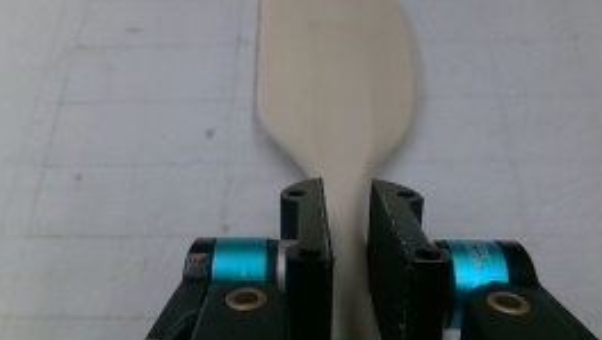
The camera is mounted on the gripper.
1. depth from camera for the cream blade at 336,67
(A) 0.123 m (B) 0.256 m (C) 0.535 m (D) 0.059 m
(A)
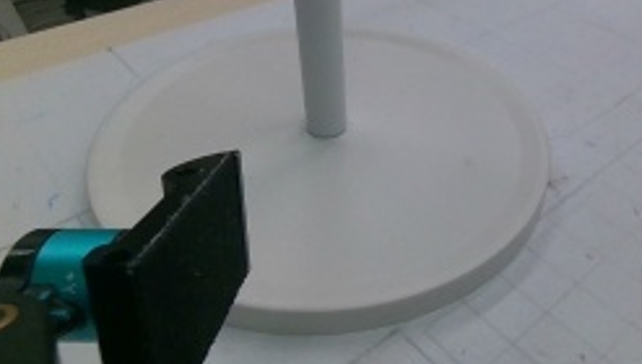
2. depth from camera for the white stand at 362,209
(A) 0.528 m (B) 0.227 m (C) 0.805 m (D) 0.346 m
(B)
